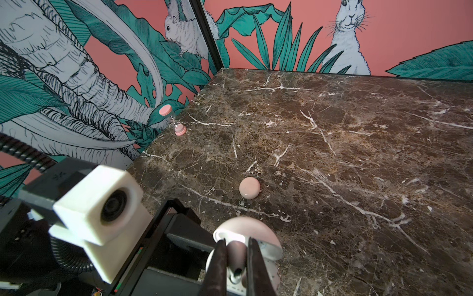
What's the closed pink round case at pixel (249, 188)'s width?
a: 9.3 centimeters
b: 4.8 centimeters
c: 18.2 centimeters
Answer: b
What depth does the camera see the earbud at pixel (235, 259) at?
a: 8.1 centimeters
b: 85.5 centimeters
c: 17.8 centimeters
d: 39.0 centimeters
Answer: a
